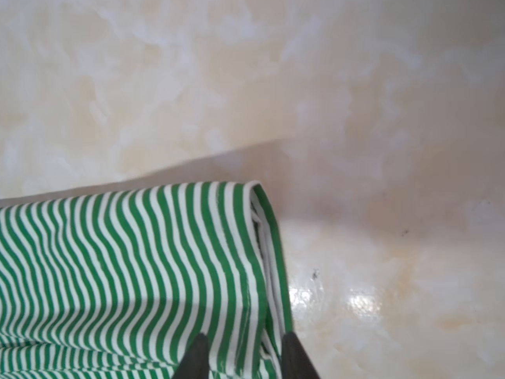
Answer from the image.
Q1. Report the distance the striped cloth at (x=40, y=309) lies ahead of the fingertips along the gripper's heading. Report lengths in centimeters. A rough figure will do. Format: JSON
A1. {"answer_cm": 7}

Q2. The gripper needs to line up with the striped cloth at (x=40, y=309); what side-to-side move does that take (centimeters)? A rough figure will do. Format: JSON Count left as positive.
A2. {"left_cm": 14}

